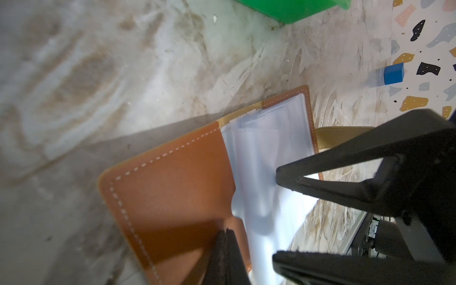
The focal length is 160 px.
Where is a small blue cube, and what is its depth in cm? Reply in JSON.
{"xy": [393, 74], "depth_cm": 37.6}
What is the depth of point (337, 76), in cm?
20.9
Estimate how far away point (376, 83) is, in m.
0.341
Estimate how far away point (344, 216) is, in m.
0.259
